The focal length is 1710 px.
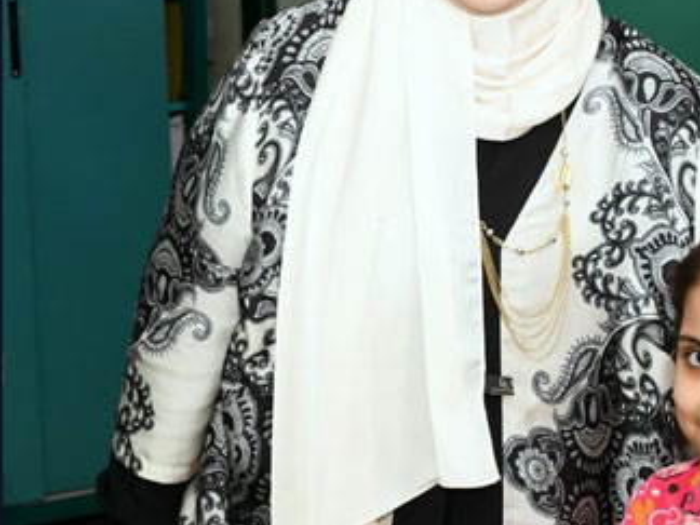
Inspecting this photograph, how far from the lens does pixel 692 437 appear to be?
4.16ft

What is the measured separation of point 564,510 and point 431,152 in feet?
1.09

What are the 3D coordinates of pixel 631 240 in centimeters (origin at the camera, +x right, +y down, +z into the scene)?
(24, -2, 145)

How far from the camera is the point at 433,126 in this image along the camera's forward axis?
1488 mm

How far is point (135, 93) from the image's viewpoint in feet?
13.7

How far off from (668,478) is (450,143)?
35cm

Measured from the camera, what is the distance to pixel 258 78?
1554 millimetres

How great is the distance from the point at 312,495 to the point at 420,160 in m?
0.30

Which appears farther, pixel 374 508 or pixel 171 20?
pixel 171 20

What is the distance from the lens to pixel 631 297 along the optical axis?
1.44m

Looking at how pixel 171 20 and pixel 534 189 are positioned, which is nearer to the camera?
pixel 534 189

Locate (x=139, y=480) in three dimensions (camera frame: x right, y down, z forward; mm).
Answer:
(-194, 202, 1607)

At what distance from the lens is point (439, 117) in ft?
4.89

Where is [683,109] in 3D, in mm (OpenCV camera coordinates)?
(296, -137, 1504)

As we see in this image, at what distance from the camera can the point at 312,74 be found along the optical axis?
1549 millimetres

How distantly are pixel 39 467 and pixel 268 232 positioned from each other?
9.25 feet

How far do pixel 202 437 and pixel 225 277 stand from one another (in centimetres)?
15

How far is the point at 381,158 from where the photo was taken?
1.50m

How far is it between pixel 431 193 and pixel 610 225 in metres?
0.16

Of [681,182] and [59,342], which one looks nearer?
[681,182]

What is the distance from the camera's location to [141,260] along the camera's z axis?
4245 mm
